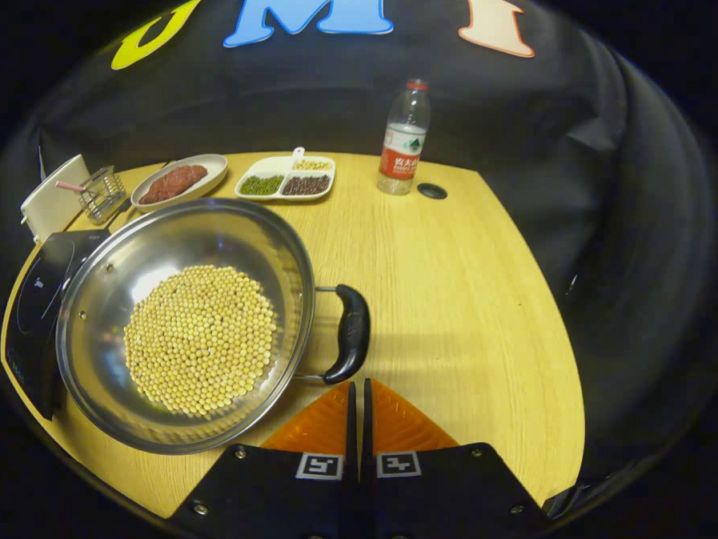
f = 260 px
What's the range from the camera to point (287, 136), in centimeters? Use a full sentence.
Point (287, 136) is at a depth of 49.0 cm.
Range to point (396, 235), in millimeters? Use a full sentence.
Along the camera's viewing axis, point (396, 235) is 336 mm out.
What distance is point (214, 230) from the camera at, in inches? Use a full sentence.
The z-distance from the camera to point (214, 230) is 9.6 in.
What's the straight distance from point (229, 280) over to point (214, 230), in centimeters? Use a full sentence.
The vector from point (229, 280) to point (214, 230) has a length of 6.7 cm.
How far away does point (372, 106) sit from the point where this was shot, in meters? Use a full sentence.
The camera sees point (372, 106) at a depth of 0.426 m.
